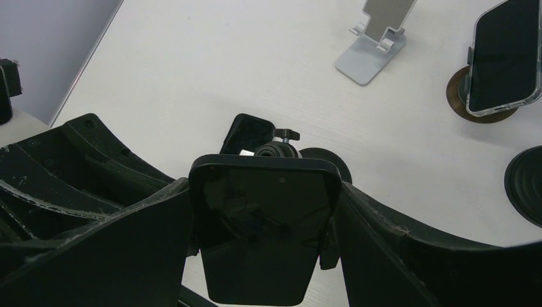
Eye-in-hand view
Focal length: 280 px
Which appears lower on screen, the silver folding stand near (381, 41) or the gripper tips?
The gripper tips

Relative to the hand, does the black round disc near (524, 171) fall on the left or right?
Right

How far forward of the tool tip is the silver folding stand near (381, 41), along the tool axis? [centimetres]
About 30.7 cm

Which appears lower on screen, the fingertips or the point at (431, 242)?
The point at (431, 242)

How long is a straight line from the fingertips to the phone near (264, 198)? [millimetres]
About 22 mm

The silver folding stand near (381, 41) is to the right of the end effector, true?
Yes

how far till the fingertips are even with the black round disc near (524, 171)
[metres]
About 0.129 m

